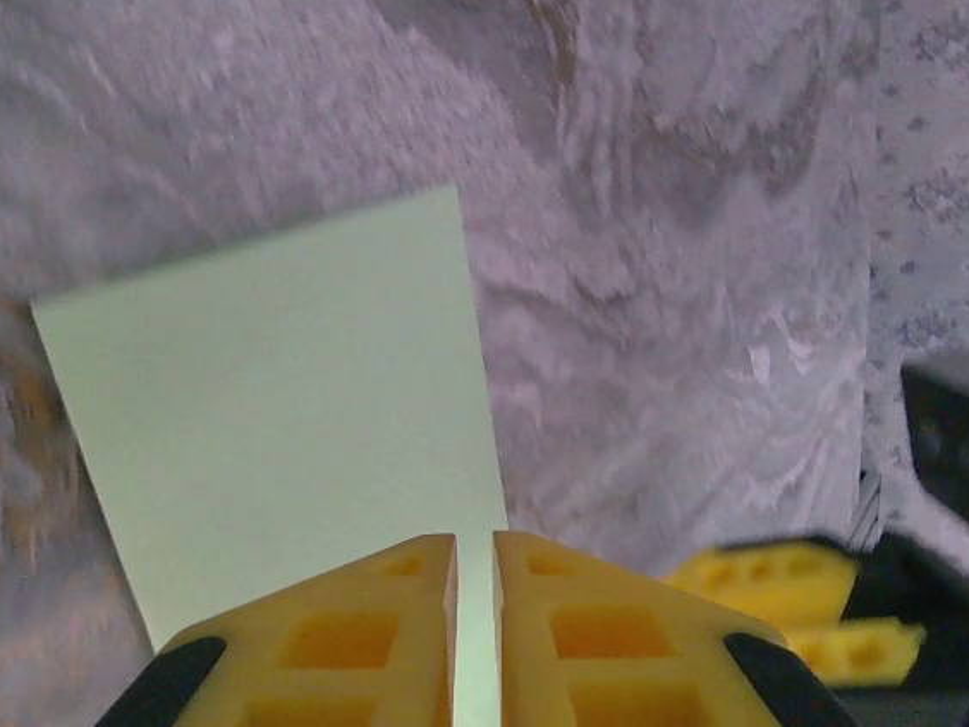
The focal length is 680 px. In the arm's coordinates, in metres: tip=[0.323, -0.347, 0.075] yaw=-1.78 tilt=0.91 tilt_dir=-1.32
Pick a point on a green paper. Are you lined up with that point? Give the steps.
Green paper: at (275, 396)
Going straight down, the gripper lands at: (248, 479)
Offset right in the picture: about 0.006 m
Offset up in the picture: about 0.015 m
Picture right, in the arm's axes = (cos(yaw), sin(yaw)) = (cos(-1.78), sin(-1.78)) = (-0.208, -0.978)
Picture up, in the arm's axes = (-sin(yaw), cos(yaw)) = (0.978, -0.208)
Move = offset right * picture right + offset up * picture up = 0.006 * (-0.208, -0.978) + 0.015 * (0.978, -0.208) = (0.013, -0.009) m
Target = tip + move = (0.323, -0.347) + (0.013, -0.009) = (0.336, -0.356) m
Distance to move = sqrt(0.013^2 + (-0.009)^2) = 0.016 m
Lined up (within 0.02 m)? 0.016 < 0.02, so yes
